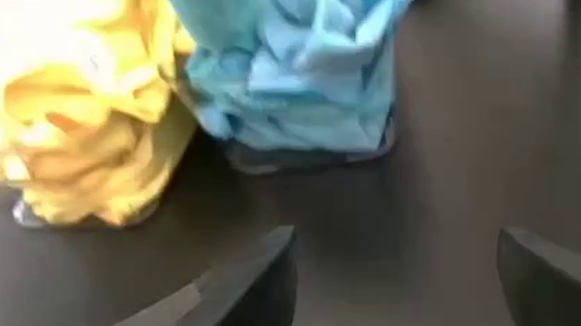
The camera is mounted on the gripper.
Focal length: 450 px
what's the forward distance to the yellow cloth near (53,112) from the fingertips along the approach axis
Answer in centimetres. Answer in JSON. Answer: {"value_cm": 19.0}
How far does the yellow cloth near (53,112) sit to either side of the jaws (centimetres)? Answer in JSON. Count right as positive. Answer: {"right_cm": -21.1}
